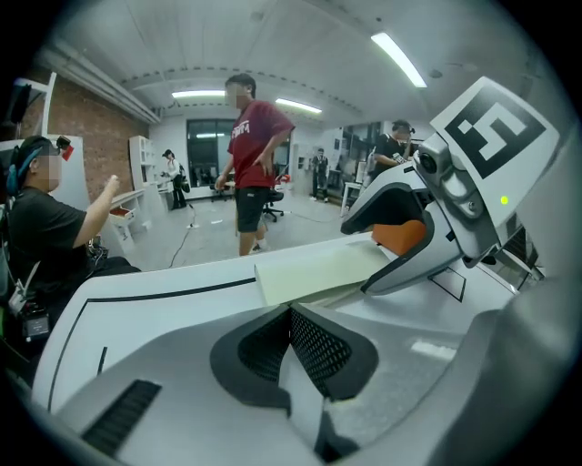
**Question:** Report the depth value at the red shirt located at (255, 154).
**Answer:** Estimated at 81.9 cm.

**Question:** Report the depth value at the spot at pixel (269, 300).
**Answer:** Estimated at 11.8 cm.

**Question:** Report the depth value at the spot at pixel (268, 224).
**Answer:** Estimated at 238.1 cm.

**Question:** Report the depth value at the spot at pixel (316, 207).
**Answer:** Estimated at 364.3 cm.

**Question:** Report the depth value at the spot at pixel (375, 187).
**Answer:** Estimated at 12.8 cm.

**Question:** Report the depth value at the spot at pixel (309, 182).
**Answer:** Estimated at 500.0 cm.

